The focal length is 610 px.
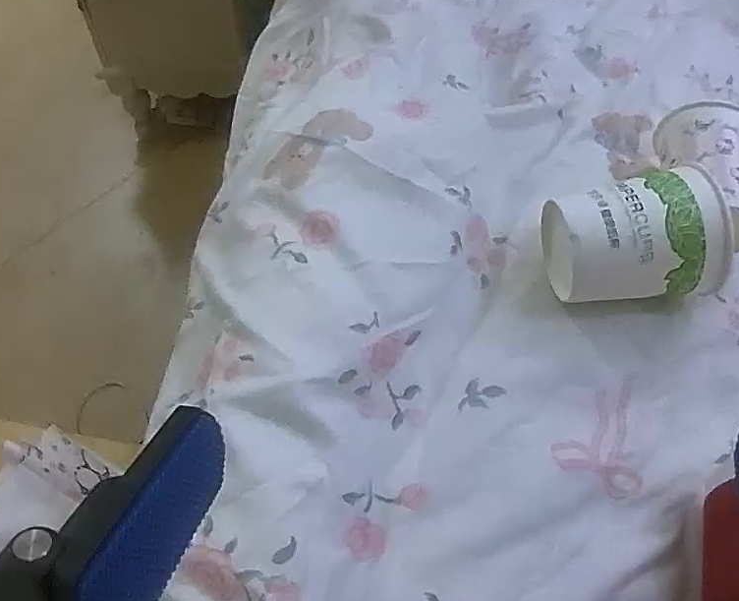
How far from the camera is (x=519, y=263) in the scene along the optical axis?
311 millimetres

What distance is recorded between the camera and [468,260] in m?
0.307

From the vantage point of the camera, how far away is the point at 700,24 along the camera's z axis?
423mm

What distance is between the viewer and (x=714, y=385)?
0.273 metres

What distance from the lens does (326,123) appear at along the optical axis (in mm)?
326

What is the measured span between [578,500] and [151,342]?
746 millimetres

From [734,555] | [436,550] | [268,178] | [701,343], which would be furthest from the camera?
[268,178]

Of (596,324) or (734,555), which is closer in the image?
(734,555)

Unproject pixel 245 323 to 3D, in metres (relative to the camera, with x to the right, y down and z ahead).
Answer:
(-0.057, 0.011, 0.271)

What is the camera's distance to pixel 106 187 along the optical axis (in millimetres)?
1006

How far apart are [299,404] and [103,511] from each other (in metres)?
0.165

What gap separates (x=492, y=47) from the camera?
1.325ft

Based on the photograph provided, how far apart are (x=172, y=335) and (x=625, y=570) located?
75.5cm

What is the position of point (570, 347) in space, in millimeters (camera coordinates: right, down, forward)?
(98, 24, 286)

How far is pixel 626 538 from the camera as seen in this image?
0.783ft

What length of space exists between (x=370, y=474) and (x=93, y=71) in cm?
122.3

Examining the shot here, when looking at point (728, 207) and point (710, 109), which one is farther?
point (710, 109)
